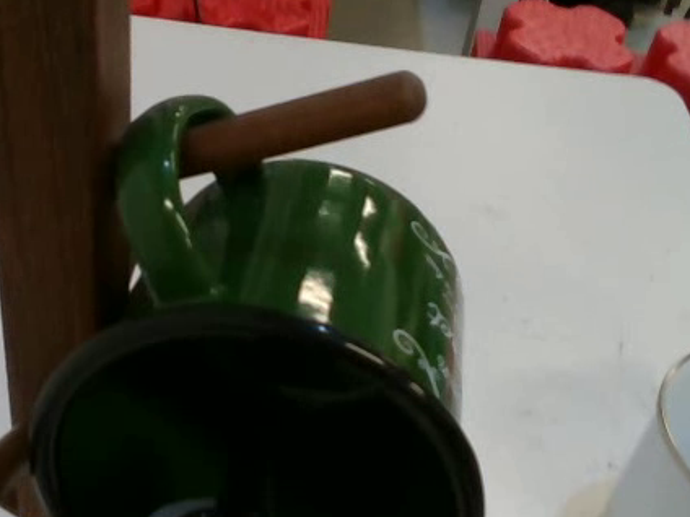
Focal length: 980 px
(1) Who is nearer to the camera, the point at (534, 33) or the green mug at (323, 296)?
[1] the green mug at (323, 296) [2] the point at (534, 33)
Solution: [1]
